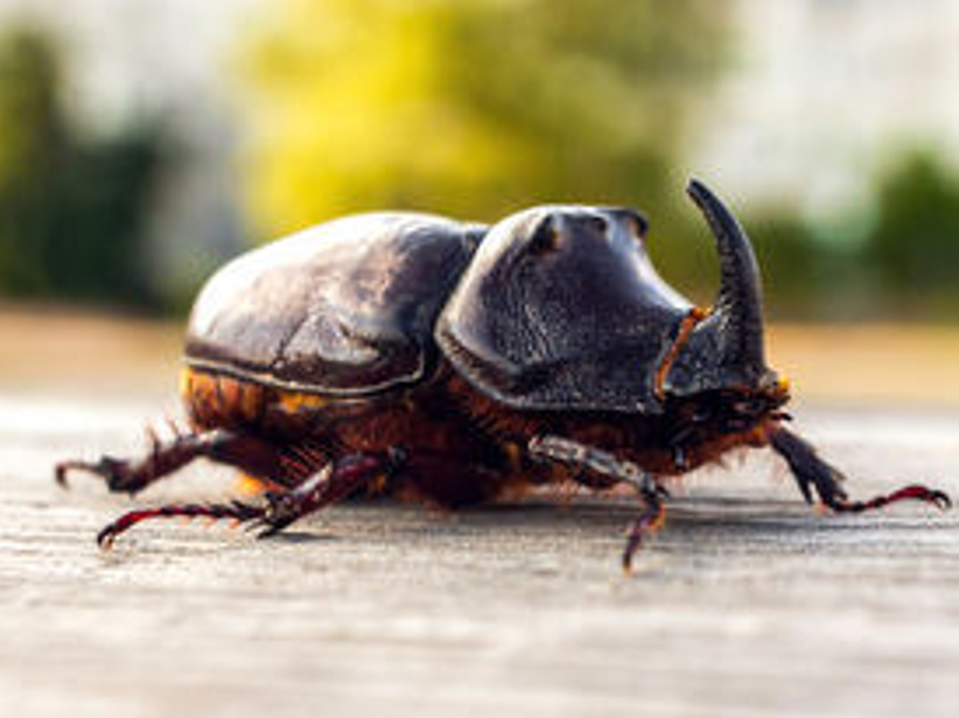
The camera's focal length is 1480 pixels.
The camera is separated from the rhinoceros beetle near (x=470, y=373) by 7 cm.
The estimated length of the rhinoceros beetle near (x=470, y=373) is 4 cm.
